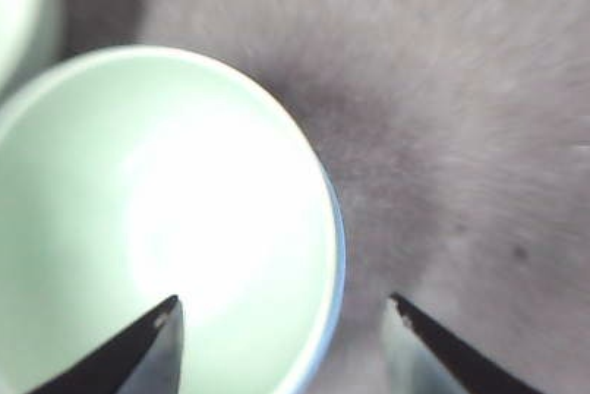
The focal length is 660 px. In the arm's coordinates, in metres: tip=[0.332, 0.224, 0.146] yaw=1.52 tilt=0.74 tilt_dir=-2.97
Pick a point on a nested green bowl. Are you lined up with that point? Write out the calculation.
Nested green bowl: pixel (135, 232)
Going straight down, the gripper lands at: (347, 364)
Gap right in the picture ≈ -0.085 m
Gap up in the picture ≈ 0.052 m
Picture right, in the arm's axes = (cos(yaw), sin(yaw)) = (cos(1.52), sin(1.52)) = (0.051, 0.999)
Picture up, in the arm's axes = (-sin(yaw), cos(yaw)) = (-0.999, 0.051)
Move = gap right * picture right + gap up * picture up = -0.085 * (0.051, 0.999) + 0.052 * (-0.999, 0.051) = (-0.056, -0.082) m
Target = tip + move = (0.332, 0.224) + (-0.056, -0.082) = (0.276, 0.142) m
Length of the move = sqrt((-0.056)^2 + (-0.082)^2) = 0.099 m
Lined up (within 0.02 m)? 0.099 >= 0.02, so no
